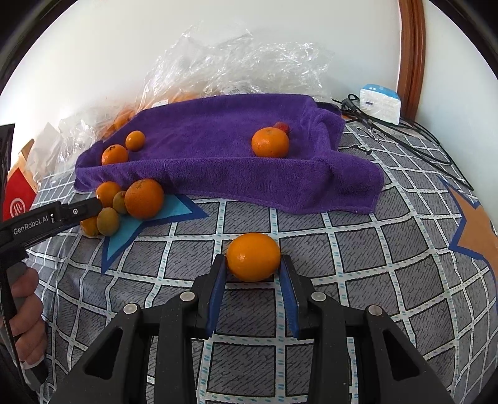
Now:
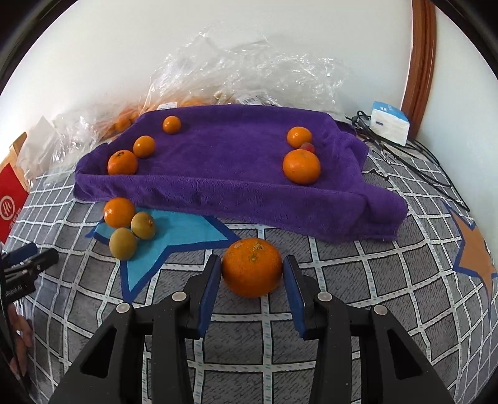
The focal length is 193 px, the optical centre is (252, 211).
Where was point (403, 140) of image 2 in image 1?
[395, 119]
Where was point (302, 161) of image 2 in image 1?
[267, 136]
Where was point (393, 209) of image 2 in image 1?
[363, 175]
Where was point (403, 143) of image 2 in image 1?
[396, 122]
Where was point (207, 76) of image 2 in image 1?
[196, 72]
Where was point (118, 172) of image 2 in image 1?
[107, 163]
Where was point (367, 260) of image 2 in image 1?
[333, 233]
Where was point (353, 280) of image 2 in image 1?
[314, 253]
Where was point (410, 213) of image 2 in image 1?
[393, 185]
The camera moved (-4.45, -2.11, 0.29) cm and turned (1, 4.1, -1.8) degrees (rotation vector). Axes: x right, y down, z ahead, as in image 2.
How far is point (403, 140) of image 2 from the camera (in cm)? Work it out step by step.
In image 1: (395, 119)
Lens distortion: too large to triangulate
Estimated depth ≈ 28.6 cm
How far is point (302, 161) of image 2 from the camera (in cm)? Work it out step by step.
In image 1: (267, 136)
Lens distortion: small
Without the rotation = (267, 136) rotated by (-1, -4.1, 1.8) degrees = (255, 140)
Shift in x = 255 − 302 = -47 px
Pixels from centre = 255 − 252 = 3 px
Depth = (focal length × move right − pixels from centre × move ahead) ÷ shift = (193 × (-4.45) − 3 × 0.29) ÷ (-47) = (-858.85 − 0.87) ÷ (-47) = -859.72 ÷ (-47) = 18.3 cm
